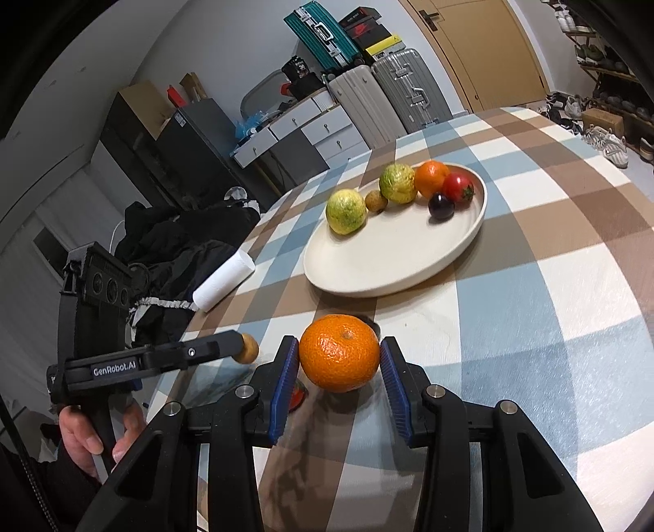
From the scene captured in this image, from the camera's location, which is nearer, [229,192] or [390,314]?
[390,314]

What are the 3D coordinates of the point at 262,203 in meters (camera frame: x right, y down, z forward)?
(-0.692, -0.715, 2.109)

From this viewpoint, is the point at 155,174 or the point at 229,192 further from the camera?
the point at 155,174

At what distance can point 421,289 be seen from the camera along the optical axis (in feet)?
0.613

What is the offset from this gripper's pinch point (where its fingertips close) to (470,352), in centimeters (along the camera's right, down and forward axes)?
(7.8, 0.5, 0.3)

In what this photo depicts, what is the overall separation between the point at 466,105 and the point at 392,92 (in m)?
0.840

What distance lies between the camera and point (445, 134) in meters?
0.390

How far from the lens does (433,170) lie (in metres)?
0.226

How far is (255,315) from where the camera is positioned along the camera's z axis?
0.997 feet

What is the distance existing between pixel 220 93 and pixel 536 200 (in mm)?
2750

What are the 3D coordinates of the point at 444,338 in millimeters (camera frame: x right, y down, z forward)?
(68, 36, 149)

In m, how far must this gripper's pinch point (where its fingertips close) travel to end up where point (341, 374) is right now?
0.023

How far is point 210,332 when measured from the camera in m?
0.352

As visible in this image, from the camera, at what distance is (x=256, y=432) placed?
0.061m

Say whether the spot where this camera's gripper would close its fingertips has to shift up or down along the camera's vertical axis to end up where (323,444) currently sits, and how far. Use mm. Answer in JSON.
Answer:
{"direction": "down", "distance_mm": 69}

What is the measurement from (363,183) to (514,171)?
255 mm

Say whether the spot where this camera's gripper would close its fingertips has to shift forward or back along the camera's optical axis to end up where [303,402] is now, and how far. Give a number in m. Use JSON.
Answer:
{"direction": "forward", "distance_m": 0.045}

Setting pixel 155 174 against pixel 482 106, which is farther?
pixel 155 174

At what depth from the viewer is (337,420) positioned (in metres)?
0.149

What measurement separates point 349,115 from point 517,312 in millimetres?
1768

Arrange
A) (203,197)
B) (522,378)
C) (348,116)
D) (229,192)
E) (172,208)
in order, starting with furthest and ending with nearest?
(203,197), (348,116), (229,192), (172,208), (522,378)

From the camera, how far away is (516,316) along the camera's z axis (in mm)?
127

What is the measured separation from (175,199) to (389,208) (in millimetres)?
2872

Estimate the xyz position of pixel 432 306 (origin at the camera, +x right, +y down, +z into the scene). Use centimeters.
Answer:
(6.7, 1.7, 17.1)

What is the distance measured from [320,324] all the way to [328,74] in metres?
1.882

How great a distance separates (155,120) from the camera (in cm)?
164.0

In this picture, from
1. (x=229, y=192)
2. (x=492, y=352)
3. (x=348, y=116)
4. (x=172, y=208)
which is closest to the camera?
(x=492, y=352)
